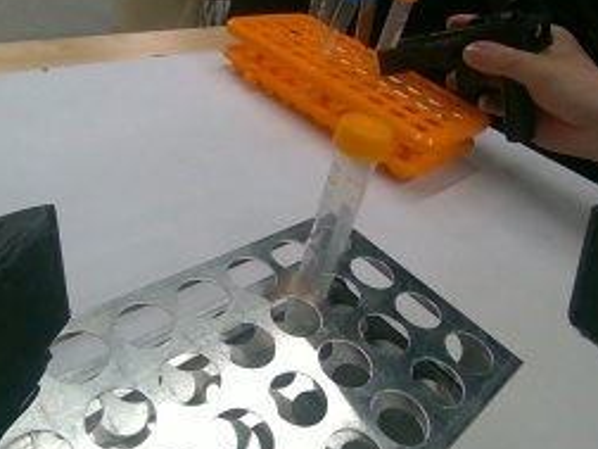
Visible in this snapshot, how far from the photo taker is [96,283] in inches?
10.34

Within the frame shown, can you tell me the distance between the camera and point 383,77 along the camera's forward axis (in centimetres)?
48.1

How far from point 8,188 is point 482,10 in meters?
1.07

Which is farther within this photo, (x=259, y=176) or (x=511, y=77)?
(x=511, y=77)

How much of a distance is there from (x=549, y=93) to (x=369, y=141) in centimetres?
29.1

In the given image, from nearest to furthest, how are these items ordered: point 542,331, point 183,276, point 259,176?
point 183,276 < point 542,331 < point 259,176

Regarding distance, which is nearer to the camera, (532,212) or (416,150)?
(416,150)

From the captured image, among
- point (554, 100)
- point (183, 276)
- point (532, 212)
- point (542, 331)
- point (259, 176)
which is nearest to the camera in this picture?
point (183, 276)

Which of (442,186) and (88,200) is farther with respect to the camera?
(442,186)

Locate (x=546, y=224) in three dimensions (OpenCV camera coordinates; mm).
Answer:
(208, 0, 448)

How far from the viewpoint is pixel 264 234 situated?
0.33 m

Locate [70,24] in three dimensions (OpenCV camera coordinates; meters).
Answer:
(-0.750, -0.652, 1.617)

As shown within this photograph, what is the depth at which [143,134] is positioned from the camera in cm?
38.5

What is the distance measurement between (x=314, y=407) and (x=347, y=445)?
14mm

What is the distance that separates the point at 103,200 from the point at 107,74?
180 millimetres

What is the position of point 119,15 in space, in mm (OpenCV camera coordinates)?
(-616, -717, 1709)

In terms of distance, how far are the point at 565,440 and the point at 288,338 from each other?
0.19 m

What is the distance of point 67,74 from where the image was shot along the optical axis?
1.386 feet

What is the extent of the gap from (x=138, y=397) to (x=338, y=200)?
0.349 ft

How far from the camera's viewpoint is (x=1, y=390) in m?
0.07

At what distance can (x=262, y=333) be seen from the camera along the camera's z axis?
0.569 ft

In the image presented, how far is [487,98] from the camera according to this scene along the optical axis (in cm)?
47.8

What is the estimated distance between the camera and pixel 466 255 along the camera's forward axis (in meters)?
0.38
